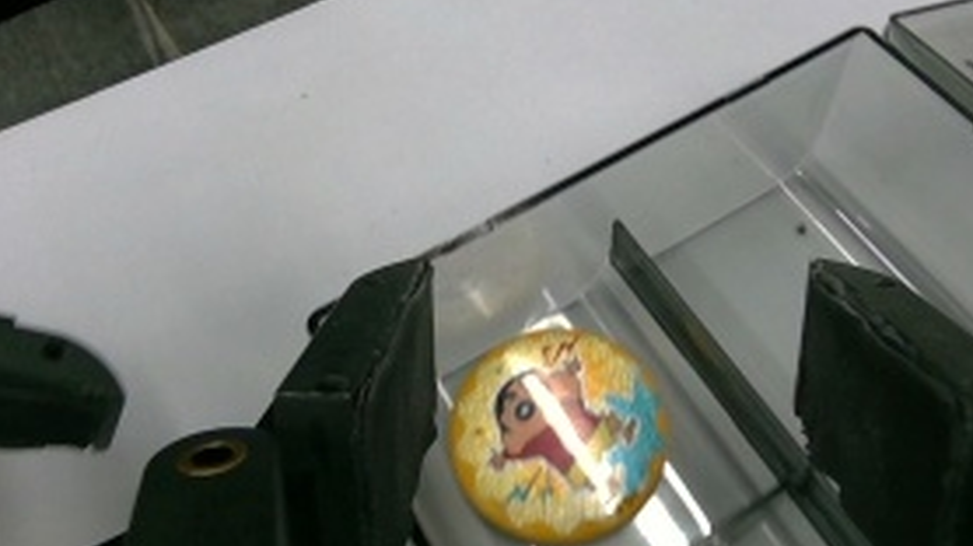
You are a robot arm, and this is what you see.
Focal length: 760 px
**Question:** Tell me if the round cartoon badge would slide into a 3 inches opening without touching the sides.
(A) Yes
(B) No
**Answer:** (A)

